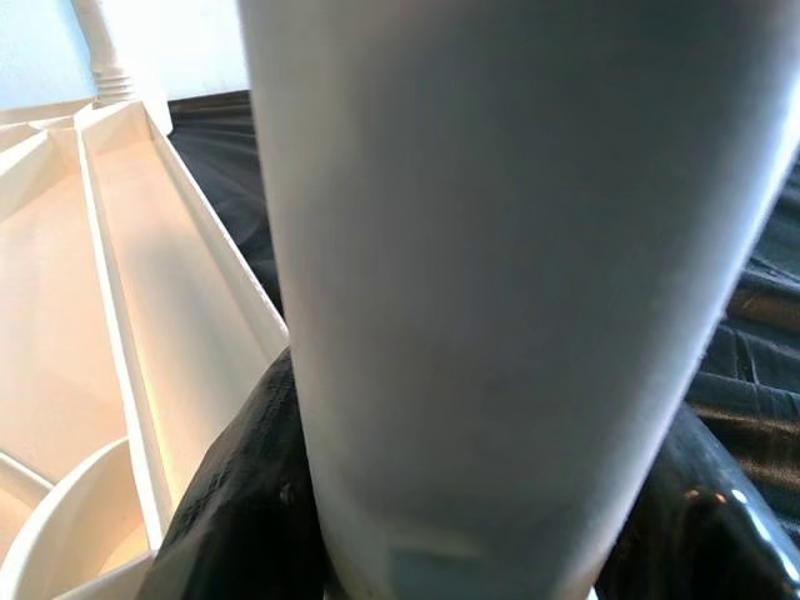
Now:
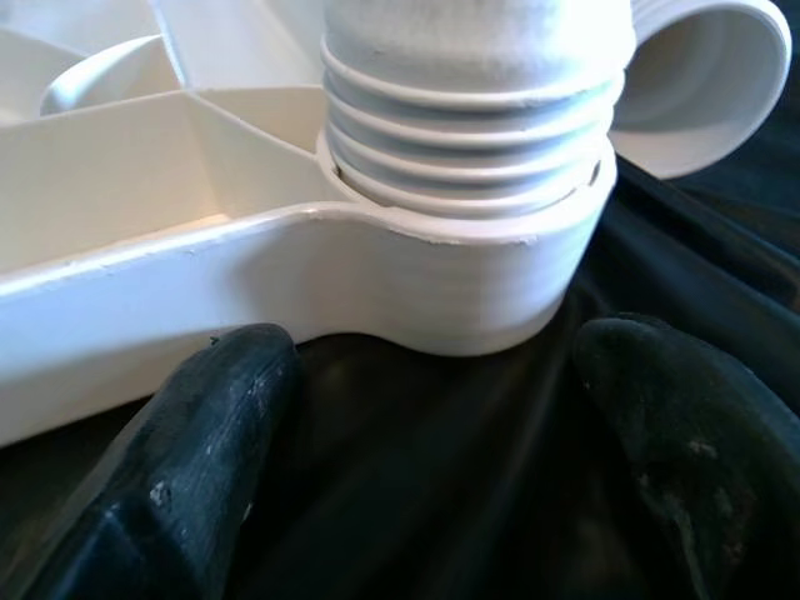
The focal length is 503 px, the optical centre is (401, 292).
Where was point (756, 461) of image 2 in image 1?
on the gripper
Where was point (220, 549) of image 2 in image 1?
on the gripper
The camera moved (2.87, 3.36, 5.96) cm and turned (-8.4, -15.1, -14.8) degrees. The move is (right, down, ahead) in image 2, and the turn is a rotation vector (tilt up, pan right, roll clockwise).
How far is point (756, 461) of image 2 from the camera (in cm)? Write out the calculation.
In image 1: it moves with the camera, so can't triangulate
Depth by eye ≈ 5.8 cm
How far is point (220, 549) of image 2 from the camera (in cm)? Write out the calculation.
In image 1: it moves with the camera, so can't triangulate
Depth by eye ≈ 6.5 cm
